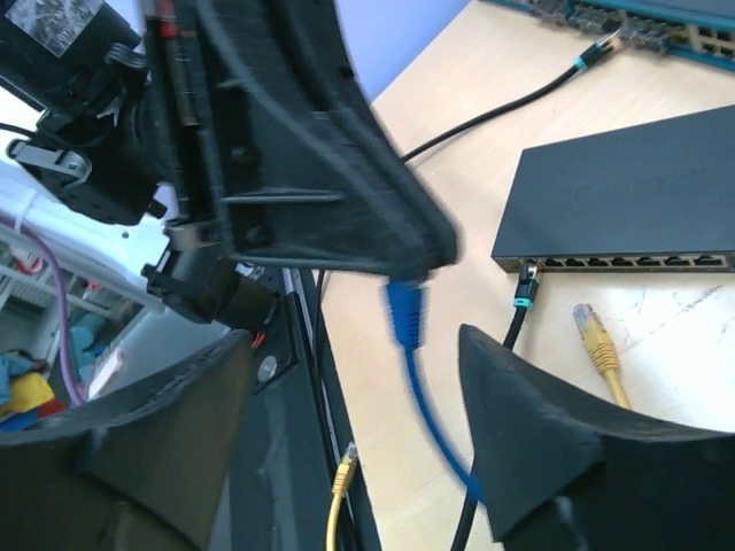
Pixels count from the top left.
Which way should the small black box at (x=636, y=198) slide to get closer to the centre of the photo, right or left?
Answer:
left
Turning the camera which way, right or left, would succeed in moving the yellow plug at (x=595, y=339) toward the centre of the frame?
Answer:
right
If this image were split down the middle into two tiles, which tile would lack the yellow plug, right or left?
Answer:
left
